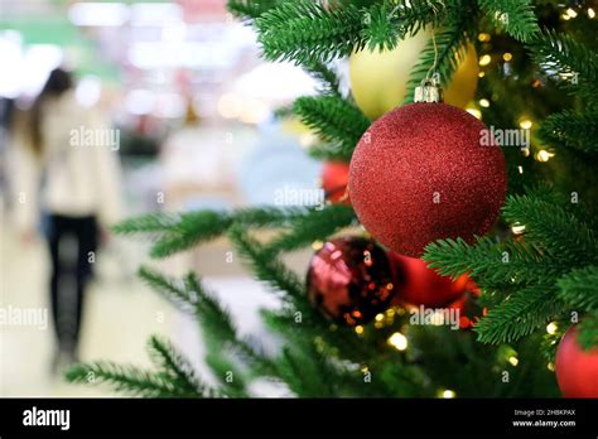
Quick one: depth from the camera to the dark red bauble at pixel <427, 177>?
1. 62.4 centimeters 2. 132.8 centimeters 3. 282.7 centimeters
1.
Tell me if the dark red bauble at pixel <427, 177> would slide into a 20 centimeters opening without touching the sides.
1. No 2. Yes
2.
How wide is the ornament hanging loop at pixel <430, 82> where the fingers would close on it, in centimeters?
0.9 centimeters
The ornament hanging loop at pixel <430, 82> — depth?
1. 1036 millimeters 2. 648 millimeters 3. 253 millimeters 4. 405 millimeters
2.
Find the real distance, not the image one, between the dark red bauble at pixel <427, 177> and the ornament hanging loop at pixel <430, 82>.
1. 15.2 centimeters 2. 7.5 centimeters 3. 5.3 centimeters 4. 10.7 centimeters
3.
